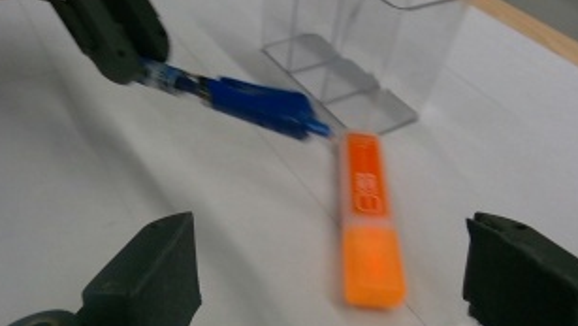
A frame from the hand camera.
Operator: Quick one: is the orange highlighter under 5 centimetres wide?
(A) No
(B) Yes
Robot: B
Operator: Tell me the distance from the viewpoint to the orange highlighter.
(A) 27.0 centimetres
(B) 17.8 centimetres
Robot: B
